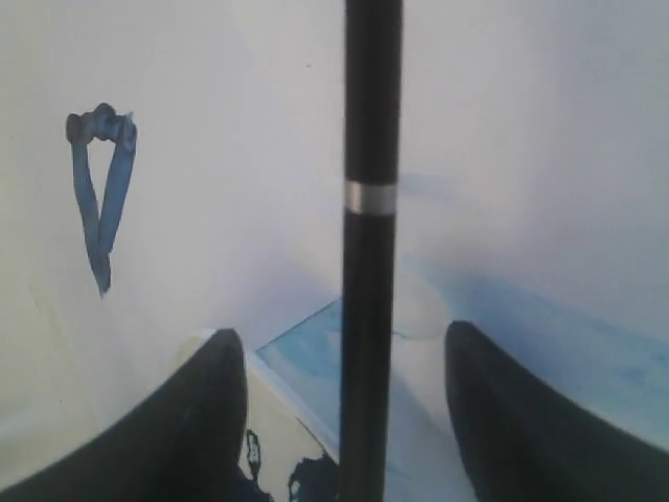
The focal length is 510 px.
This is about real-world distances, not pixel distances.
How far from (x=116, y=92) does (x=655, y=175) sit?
233 mm

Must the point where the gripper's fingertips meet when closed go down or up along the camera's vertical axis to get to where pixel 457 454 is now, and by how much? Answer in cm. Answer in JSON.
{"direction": "down", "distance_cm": 2.8}

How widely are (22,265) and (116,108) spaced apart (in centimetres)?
25.0

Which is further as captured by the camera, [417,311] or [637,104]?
[417,311]

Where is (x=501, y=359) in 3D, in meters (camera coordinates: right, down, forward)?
(0.031, 0.024, 0.097)

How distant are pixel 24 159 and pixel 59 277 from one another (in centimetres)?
8.9

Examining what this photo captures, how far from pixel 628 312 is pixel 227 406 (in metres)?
0.083

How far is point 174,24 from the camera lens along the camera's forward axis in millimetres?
205

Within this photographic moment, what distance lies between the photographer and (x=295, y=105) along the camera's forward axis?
6.42 inches

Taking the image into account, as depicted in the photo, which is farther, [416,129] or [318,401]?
[318,401]

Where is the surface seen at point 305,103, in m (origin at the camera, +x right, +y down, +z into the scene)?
(-0.008, -0.039, 0.160)

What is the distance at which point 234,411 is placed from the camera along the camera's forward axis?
0.357ft

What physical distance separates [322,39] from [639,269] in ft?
0.332

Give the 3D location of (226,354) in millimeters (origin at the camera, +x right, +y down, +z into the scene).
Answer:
(-22, 25, 105)

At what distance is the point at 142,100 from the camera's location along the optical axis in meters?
0.235

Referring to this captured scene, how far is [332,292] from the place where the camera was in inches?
6.60

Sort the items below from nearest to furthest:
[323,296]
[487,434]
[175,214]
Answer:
[487,434]
[323,296]
[175,214]

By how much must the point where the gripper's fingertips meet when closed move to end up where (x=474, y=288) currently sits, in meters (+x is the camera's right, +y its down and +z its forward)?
(0.034, -0.019, 0.009)

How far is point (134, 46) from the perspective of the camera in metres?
0.231

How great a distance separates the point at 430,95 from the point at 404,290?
0.054 meters

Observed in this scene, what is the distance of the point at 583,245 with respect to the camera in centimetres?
10.9

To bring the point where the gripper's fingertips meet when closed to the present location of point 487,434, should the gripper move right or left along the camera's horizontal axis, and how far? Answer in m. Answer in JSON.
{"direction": "right", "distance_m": 0.026}

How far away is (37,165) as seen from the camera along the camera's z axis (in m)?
0.358

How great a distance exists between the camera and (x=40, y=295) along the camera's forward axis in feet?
1.356

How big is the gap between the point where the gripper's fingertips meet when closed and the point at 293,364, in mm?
74

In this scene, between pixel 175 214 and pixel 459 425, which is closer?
pixel 459 425

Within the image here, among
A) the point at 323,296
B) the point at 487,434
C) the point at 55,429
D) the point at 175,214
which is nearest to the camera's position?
the point at 487,434
